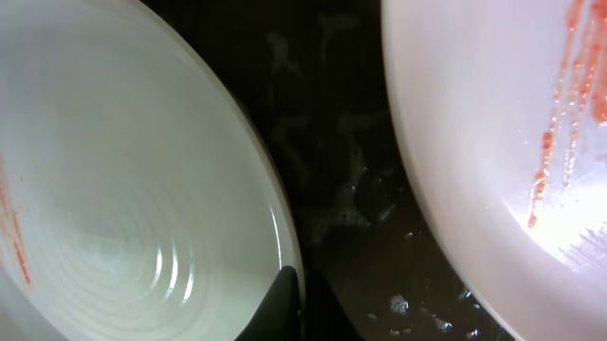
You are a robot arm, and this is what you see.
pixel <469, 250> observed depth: 8.4 cm.
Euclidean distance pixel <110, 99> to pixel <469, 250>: 11.9 cm.
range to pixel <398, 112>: 8.1 cm.
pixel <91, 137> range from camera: 10.6 cm.
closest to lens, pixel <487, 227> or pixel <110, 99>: Pixel <487, 227>.
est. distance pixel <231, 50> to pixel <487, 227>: 8.6 cm.
